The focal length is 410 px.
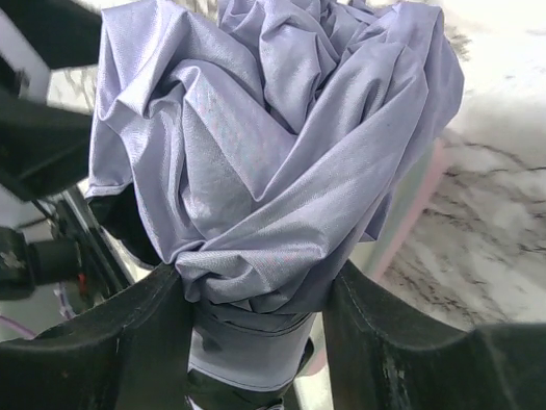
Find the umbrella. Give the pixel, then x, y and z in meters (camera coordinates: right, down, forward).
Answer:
(276, 132), at (0.001, -0.018, 0.102)

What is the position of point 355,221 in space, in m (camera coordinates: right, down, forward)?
(0.021, 0.004, 0.102)

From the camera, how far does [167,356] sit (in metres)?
0.10

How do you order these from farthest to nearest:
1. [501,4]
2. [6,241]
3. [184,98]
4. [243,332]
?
[6,241] > [501,4] > [243,332] > [184,98]

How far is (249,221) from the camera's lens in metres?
0.10

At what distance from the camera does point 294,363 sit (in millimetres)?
140

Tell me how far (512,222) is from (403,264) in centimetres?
6.9

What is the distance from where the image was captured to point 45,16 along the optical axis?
0.835 feet

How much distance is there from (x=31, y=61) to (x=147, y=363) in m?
0.72

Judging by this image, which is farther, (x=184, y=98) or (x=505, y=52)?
(x=505, y=52)

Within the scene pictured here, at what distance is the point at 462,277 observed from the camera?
9.19 inches

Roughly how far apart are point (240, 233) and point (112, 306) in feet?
0.11

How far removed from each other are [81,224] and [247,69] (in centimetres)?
54.8

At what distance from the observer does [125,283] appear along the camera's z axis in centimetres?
51.0

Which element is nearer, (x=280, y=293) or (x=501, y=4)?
(x=280, y=293)

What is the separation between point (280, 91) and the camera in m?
0.10

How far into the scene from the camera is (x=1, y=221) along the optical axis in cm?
80.7

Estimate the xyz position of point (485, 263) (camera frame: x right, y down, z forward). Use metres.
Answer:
(0.118, 0.033, 0.225)
